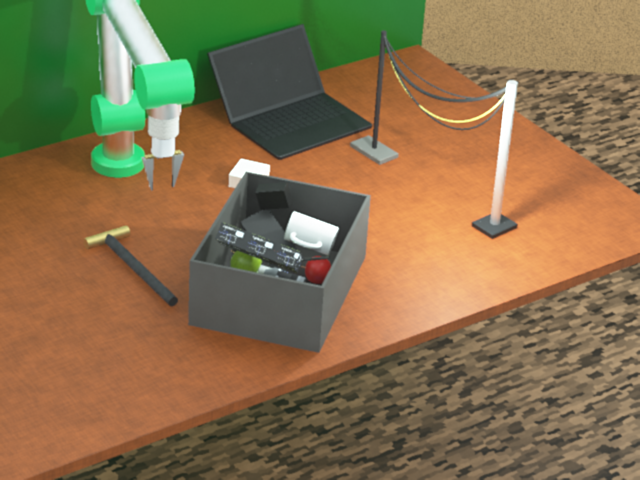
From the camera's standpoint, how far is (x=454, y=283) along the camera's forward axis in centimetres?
436.2

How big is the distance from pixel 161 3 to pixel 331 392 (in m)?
1.34

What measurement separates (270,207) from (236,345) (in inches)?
15.34

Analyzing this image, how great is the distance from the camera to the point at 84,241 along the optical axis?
439.5 centimetres

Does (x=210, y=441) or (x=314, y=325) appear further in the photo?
(x=210, y=441)

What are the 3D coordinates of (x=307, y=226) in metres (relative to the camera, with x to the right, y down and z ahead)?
(-0.028, -0.030, 4.255)

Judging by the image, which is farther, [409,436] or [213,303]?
[409,436]

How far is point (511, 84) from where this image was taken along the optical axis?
435.0cm

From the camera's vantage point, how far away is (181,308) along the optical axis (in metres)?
4.22

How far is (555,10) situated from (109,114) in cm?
297.6

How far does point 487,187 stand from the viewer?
472.9 cm

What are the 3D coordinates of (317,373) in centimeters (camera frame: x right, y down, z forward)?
(-0.5, 28.6, 405.5)

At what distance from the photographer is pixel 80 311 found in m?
4.19

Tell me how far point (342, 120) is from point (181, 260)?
0.77 metres

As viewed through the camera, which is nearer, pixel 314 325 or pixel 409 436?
pixel 314 325

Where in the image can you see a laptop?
(280, 95)

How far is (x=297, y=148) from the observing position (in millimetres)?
4814

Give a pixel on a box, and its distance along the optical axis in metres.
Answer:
(259, 247), 4.088 metres

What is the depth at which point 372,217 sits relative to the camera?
180.37 inches
